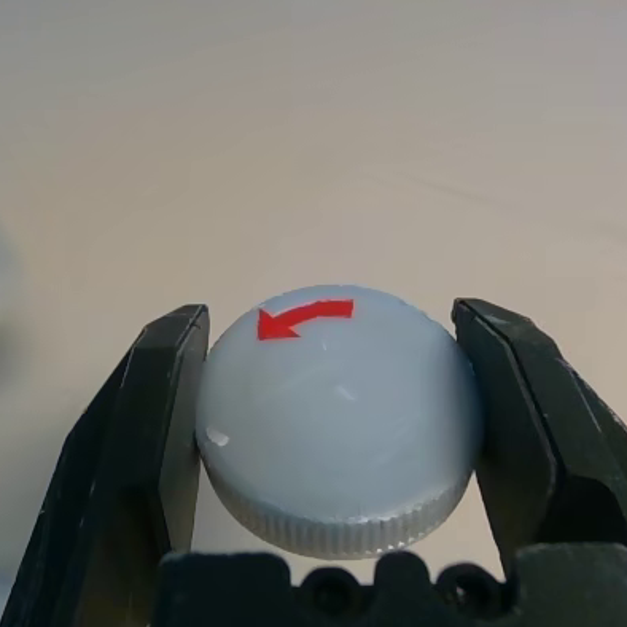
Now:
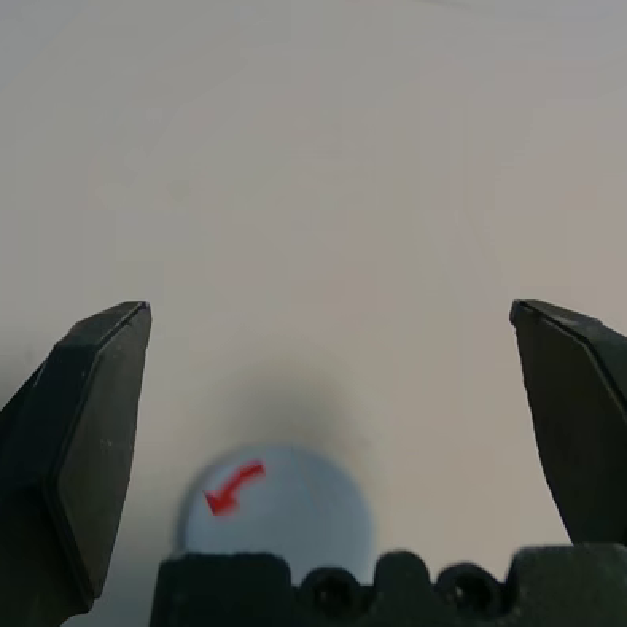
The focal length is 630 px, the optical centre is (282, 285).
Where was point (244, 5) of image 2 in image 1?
[495, 244]
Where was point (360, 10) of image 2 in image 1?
[603, 262]
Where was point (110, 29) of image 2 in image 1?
[381, 255]
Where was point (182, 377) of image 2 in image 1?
hidden
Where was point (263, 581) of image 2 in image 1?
on the gripper
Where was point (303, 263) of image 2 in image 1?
hidden
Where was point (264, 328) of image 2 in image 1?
hidden
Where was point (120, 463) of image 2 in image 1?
on the gripper
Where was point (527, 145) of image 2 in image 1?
out of view
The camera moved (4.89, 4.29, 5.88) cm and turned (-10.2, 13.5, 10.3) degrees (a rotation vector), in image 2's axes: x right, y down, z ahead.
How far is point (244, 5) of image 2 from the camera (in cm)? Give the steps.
Match in image 1: (495, 244)
Lens distortion: small
Without the rotation = (495, 244) rotated by (10.2, -13.5, -10.3) degrees = (323, 110)
Disparity in y = 110 − 5 = 105 px
Pixels from centre = 110 − 285 = -175 px
Depth = (focal length × move down − pixels from centre × move ahead) / disparity = (630 × 4.29 − (-175) × 5.88) / 105 = (2702.7 − (-1029)) / 105 = 3731.7 / 105 = 35.5 cm
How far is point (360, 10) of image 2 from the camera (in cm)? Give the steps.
Match in image 1: (603, 262)
Lens distortion: small
Without the rotation = (603, 262) rotated by (10.2, -13.5, -10.3) degrees = (422, 113)
Disparity in y = 113 − 10 = 103 px
Pixels from centre = 113 − 285 = -172 px
Depth = (focal length × move down − pixels from centre × move ahead) / disparity = (630 × 4.29 − (-172) × 5.88) / 103 = (2702.7 − (-1011.36)) / 103 = 3714.06 / 103 = 36.1 cm
